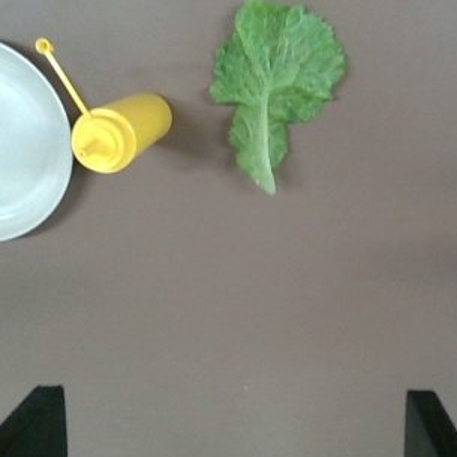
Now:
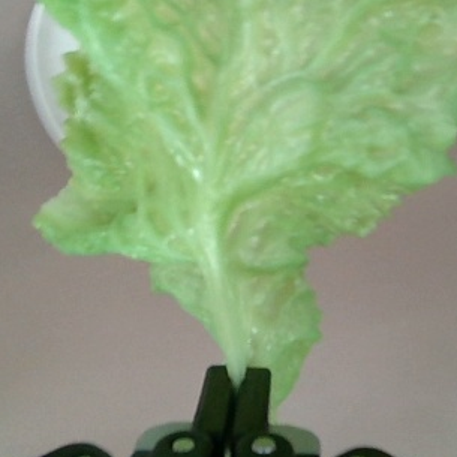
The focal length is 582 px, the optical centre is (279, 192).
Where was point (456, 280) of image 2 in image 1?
[179, 351]
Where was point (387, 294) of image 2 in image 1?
[123, 352]
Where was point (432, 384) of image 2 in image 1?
[155, 447]
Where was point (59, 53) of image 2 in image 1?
out of view
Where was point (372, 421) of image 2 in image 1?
out of view
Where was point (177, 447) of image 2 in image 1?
on the gripper
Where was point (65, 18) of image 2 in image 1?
moved
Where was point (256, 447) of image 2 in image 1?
on the gripper
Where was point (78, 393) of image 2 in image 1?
out of view
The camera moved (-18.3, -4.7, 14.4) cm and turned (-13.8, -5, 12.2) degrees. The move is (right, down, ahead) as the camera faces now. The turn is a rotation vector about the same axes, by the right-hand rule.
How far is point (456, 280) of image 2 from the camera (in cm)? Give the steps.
Match in image 1: (179, 351)
Lens distortion: small
Corrected for the turn = (179, 351) rotated by (13.8, 5, -12.2) degrees = (253, 218)
Disparity in x = 253 - 456 = -203 px
Pixels from centre = 253 - 279 = -26 px
Depth = (focal length * move right - pixels from centre * move ahead) / disparity = (582 * (-18.3) - (-26) * 14.4) / (-203) = (-10650.6 - (-374.4)) / (-203) = -10276.2 / (-203) = 50.6 cm
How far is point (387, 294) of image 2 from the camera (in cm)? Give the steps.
Match in image 1: (123, 352)
Lens distortion: small
Corrected for the turn = (123, 352) rotated by (13.8, 5, -12.2) degrees = (202, 230)
Disparity in x = 202 - 387 = -185 px
Pixels from centre = 202 - 279 = -77 px
Depth = (focal length * move right - pixels from centre * move ahead) / disparity = (582 * (-18.3) - (-77) * 14.4) / (-185) = (-10650.6 - (-1108.8)) / (-185) = -9541.8 / (-185) = 51.6 cm
